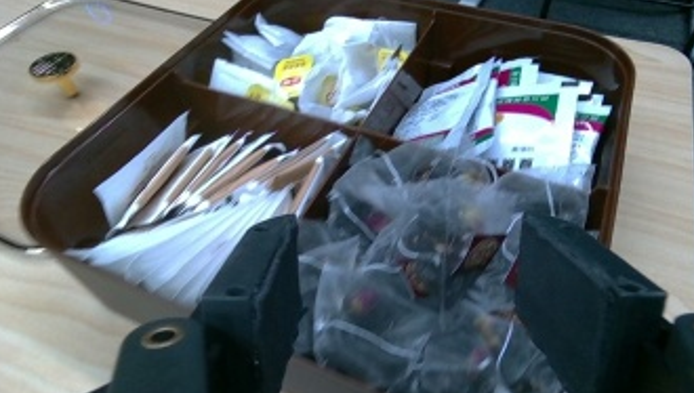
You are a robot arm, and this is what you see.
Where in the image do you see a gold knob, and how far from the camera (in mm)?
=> (x=53, y=66), 347 millimetres
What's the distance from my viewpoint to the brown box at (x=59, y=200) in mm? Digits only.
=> 230
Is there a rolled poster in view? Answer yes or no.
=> no
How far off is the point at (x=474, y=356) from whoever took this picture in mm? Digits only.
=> 168
